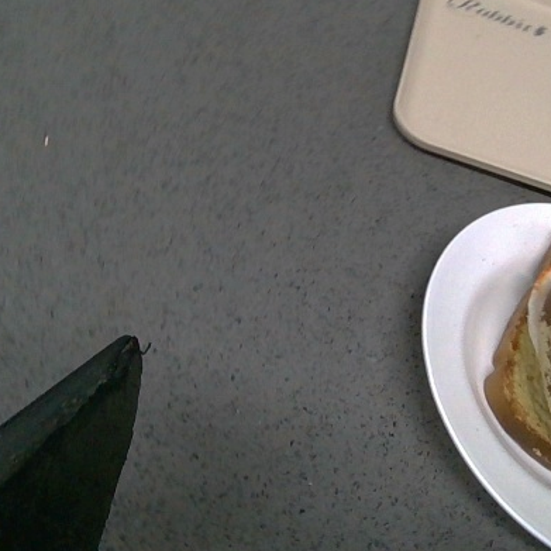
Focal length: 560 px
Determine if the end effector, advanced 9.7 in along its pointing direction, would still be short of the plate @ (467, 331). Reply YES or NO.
NO
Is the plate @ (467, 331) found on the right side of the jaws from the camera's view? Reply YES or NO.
YES
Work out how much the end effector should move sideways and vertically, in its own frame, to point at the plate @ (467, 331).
right 3.1 in, down 5.3 in
